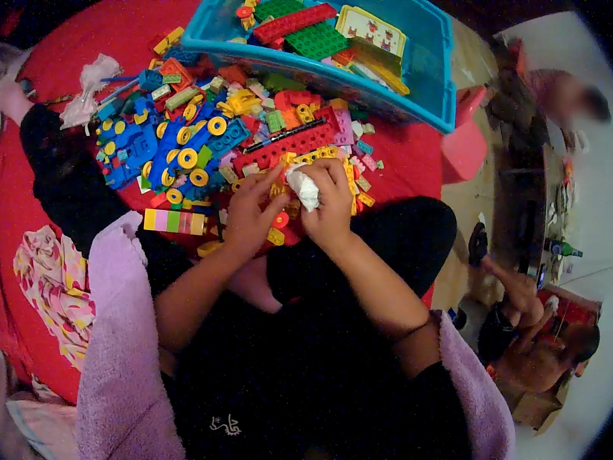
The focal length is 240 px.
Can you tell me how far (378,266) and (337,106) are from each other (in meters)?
0.265

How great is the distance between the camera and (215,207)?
36.6 cm

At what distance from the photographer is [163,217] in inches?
12.10

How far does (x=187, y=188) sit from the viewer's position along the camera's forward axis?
338mm

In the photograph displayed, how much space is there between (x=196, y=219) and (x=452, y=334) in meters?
0.406

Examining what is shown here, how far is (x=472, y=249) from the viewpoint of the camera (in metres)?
1.388

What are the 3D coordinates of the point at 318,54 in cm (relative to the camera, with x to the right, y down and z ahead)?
(2.4, -29.4, 31.5)

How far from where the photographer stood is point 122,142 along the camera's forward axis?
285 mm

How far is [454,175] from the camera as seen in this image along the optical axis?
788 mm

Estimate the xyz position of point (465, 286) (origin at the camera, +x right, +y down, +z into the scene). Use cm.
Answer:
(121.8, 41.0, 147.3)

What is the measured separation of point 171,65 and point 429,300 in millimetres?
754

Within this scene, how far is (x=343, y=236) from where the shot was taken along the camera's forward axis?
11.52 inches

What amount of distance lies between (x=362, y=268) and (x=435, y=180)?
0.318m

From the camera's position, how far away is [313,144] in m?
0.352

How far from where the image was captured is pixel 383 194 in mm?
447

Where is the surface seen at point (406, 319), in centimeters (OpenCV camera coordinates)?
(14.1, 12.3, 29.4)

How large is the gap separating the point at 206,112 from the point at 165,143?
0.081 metres
